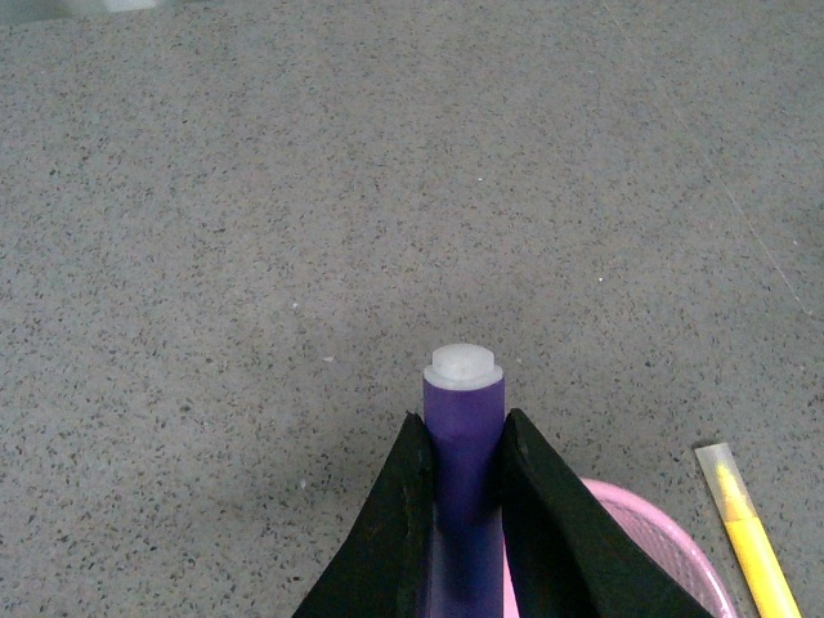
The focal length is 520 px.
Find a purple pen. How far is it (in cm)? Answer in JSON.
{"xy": [465, 412], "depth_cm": 8.8}
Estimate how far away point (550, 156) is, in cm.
34.4
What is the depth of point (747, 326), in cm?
29.7
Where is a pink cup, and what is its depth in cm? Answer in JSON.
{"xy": [641, 520], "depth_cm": 21.5}
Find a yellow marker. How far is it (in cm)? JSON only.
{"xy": [748, 534], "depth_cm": 23.7}
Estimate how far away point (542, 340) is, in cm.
28.4
